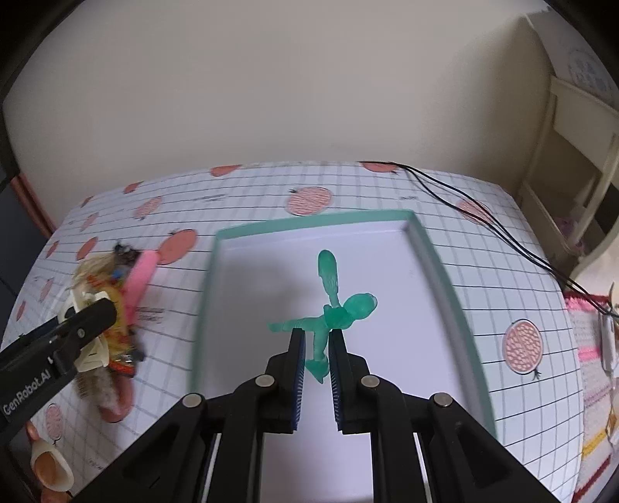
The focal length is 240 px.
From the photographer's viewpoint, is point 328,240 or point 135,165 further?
point 135,165

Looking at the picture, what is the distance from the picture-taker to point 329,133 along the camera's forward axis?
387mm

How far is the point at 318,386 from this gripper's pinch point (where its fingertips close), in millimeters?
73

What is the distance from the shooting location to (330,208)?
12.34 inches

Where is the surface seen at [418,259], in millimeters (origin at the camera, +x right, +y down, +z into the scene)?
(117, -15, 247)

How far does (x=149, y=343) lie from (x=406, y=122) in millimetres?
513

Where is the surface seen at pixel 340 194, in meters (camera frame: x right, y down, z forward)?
(0.038, -0.114, 0.331)

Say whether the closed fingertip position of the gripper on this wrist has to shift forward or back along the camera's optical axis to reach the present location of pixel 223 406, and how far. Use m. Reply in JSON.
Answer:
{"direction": "back", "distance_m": 0.061}

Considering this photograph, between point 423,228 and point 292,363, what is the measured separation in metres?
0.21

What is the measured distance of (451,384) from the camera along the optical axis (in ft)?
0.54

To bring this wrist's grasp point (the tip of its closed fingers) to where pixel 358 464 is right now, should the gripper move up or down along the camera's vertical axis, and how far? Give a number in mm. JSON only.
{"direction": "down", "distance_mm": 108}

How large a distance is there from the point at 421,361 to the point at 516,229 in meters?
0.29

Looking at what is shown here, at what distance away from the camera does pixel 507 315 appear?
19.7 centimetres

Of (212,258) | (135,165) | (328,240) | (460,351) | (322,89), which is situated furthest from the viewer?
(135,165)

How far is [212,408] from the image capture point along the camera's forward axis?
0.219 feet

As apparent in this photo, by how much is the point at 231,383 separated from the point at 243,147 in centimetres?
42.8

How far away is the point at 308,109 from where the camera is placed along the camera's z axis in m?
0.35

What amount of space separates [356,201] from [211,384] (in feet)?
0.94

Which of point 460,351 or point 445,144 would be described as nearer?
point 460,351

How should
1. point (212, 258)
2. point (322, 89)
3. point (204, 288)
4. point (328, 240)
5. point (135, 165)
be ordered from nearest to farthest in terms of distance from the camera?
point (204, 288)
point (212, 258)
point (328, 240)
point (322, 89)
point (135, 165)

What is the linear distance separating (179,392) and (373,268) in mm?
231

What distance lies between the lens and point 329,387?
0.578 feet

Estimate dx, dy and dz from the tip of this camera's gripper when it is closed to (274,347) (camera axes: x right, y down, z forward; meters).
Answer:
(-0.036, 0.029, 0.071)

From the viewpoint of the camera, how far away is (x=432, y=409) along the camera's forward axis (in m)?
0.06

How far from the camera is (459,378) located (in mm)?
165

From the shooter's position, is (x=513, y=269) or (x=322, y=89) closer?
(x=513, y=269)

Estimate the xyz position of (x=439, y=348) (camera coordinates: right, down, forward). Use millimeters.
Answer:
(113, 68, 186)
